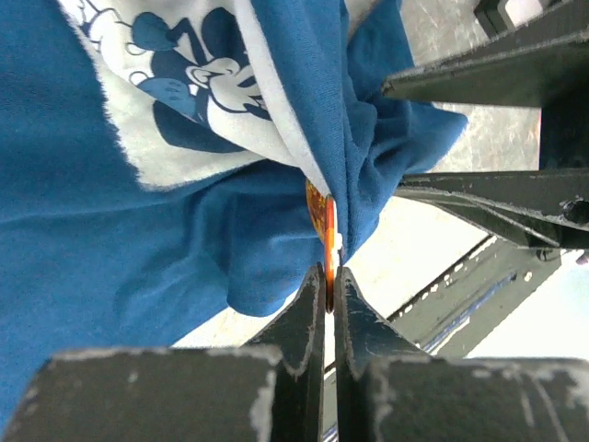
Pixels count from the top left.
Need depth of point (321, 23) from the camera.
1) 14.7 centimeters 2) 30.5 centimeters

1)

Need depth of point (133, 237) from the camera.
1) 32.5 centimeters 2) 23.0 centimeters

2)

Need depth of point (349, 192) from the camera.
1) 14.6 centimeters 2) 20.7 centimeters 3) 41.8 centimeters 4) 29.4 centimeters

1)

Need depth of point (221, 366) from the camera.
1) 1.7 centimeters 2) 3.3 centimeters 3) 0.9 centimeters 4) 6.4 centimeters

2)

